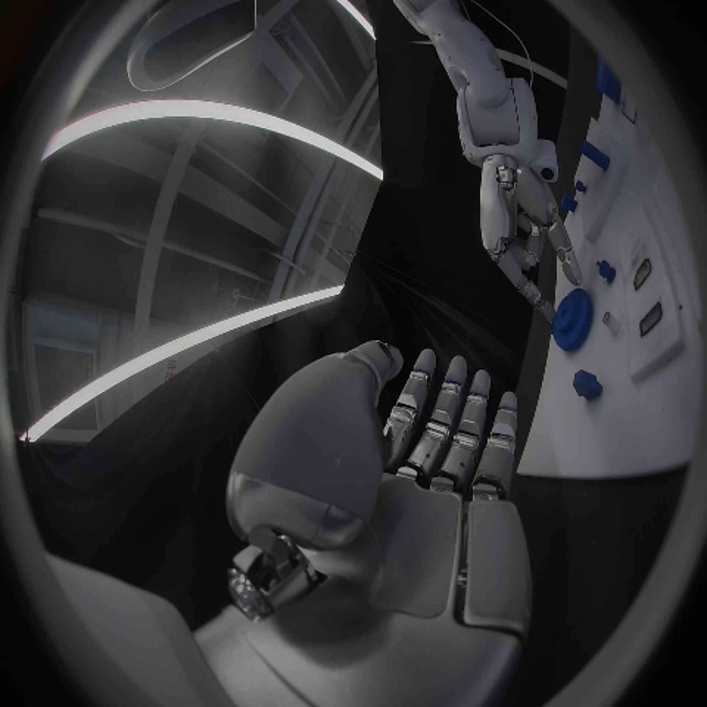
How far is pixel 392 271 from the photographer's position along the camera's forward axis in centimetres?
136.9

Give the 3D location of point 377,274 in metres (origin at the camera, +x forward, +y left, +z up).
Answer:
(1.395, -0.146, 0.460)

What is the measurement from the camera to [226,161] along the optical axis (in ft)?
4.596

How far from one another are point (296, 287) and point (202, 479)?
9.429 feet

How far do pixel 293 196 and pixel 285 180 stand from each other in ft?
0.790

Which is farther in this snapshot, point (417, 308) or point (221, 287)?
point (221, 287)

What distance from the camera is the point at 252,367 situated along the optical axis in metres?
0.863

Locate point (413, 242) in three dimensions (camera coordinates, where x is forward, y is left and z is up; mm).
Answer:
(1323, -398, 644)

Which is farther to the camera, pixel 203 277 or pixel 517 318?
pixel 203 277

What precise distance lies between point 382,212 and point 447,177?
565 millimetres

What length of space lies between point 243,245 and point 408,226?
1871 millimetres

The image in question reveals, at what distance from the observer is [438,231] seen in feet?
4.020

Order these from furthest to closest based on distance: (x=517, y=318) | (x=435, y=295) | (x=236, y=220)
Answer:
(x=236, y=220)
(x=435, y=295)
(x=517, y=318)

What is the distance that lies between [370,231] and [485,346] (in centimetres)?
110.9

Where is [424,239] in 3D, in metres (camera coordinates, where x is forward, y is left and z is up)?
(1.278, -0.472, 0.648)

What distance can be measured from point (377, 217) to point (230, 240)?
1635 millimetres

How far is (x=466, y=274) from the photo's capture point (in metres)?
1.106

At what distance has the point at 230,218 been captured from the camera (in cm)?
170.6

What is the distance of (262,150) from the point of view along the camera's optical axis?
1677mm

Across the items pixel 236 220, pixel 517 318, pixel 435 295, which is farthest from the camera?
pixel 236 220

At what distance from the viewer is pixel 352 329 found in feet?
4.091

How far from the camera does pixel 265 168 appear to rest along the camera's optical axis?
181.4cm

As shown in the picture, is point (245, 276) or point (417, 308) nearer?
point (417, 308)
